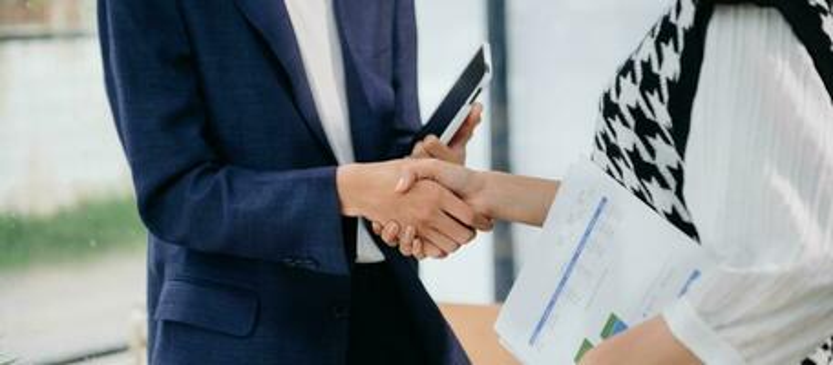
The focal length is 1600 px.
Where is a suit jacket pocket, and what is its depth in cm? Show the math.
Position in the image: (209, 307)
Endpoints: (159, 298), (256, 314)
Size in pixels = √((256 − 159)² + (314 − 298)²) = 98 px
Physical size ≈ 13.0 cm
Depth = focal length × physical size / size in pixels = 1600 × 13.0 / 98 = 212.2 cm
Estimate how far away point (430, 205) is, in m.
2.284
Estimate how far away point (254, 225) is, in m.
2.098
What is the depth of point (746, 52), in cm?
166.2
